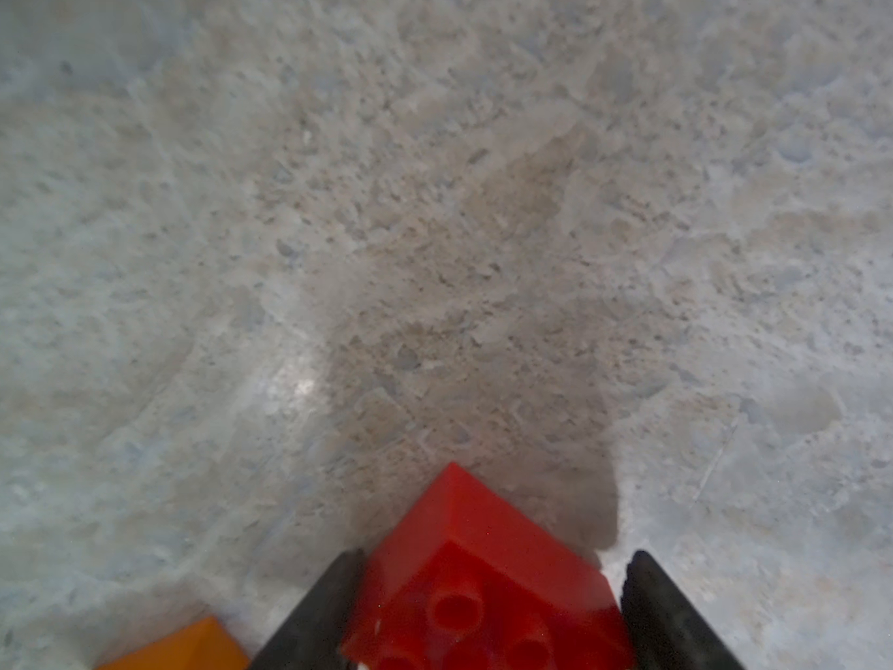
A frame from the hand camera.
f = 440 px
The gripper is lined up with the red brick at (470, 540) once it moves 0.4 cm to the left and 2.6 cm up.
